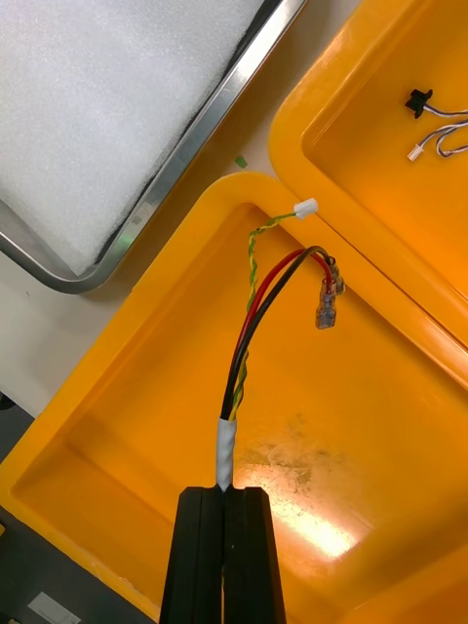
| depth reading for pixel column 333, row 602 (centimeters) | 34.6 |
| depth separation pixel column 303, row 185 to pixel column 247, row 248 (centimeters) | 7.9 |
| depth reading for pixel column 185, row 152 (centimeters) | 21.5 |
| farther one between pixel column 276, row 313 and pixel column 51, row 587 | pixel column 51, row 587 |
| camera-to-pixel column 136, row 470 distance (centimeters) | 33.5 |
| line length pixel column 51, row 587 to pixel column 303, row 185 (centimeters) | 219.5 |
